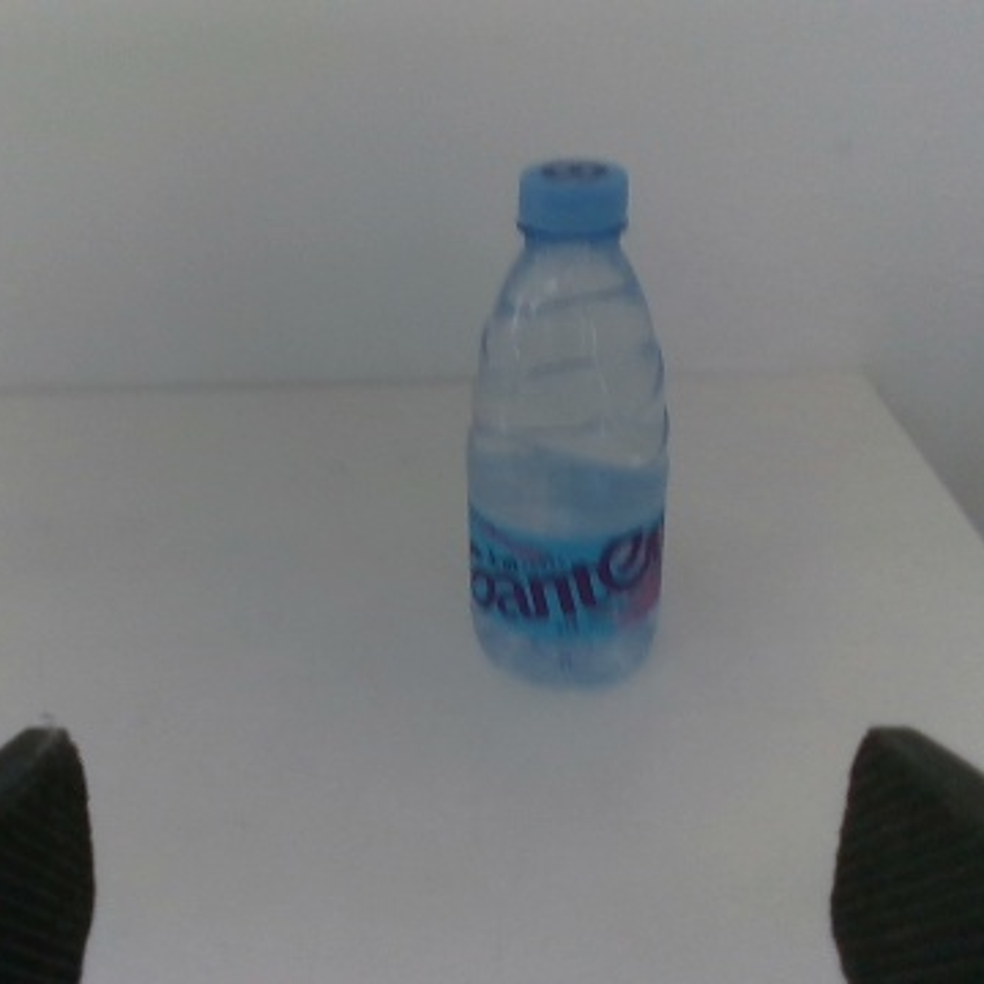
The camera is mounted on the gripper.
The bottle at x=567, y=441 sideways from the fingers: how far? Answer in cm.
4.5 to the right

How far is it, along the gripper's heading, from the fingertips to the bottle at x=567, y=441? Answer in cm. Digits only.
25.8

